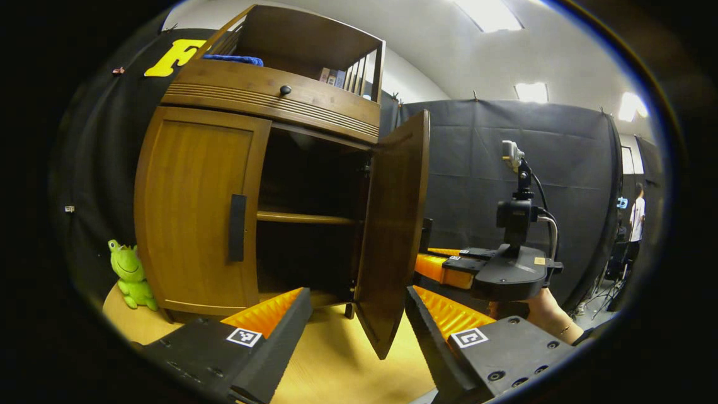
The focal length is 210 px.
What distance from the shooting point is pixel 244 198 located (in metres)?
0.385

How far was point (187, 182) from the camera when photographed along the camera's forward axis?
31.0cm

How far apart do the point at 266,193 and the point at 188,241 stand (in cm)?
39.9

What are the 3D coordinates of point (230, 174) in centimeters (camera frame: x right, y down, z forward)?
(-27.6, -6.3, 36.4)

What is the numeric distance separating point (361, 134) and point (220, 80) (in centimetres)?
41.0

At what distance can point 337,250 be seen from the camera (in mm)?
657

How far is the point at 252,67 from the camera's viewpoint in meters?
0.335

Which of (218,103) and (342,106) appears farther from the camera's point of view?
(342,106)

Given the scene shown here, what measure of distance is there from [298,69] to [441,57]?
174.6cm

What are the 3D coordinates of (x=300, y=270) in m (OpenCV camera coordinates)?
(-0.234, 0.311, 0.742)

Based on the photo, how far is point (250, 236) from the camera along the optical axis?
0.403 meters

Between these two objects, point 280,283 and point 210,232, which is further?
point 280,283

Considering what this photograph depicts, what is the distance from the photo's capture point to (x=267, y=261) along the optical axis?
0.730 metres

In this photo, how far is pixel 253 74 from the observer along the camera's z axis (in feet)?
1.119

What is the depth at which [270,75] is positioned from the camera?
0.366 metres

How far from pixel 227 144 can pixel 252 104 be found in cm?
11.8

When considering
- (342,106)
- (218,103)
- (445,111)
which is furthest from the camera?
(445,111)

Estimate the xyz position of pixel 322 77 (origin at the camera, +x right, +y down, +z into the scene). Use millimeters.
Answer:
(-158, -606, 700)

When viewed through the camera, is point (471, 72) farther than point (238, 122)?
Yes

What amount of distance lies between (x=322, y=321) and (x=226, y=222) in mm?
494

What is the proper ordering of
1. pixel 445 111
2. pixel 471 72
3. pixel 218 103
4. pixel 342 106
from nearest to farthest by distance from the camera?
pixel 218 103 → pixel 342 106 → pixel 445 111 → pixel 471 72

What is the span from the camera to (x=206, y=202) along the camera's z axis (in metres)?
0.339

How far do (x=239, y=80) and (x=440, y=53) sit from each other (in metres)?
2.160
